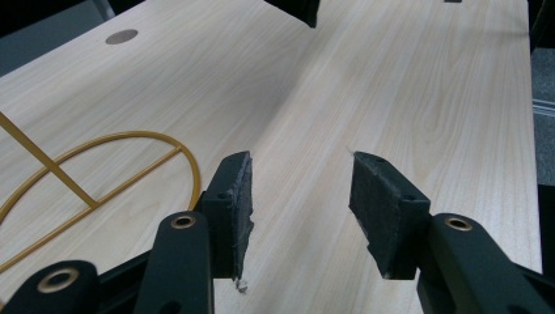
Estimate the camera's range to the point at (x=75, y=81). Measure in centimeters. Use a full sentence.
The range from the camera to the point at (x=75, y=81) is 35.7 cm.

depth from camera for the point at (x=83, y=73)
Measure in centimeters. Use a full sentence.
From the lens, the point at (x=83, y=73) is about 36.8 cm away.

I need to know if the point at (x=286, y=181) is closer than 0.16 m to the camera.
Nope.

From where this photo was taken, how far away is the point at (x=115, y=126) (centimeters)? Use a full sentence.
Relative to the camera, the point at (x=115, y=126) sits at a depth of 28.6 cm.

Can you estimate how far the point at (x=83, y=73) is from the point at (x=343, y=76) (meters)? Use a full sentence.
A string stretched from the point at (x=343, y=76) to the point at (x=83, y=73) would measure 0.332 m.

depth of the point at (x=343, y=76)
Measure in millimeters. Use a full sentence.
The camera sees the point at (x=343, y=76) at a depth of 298 mm.

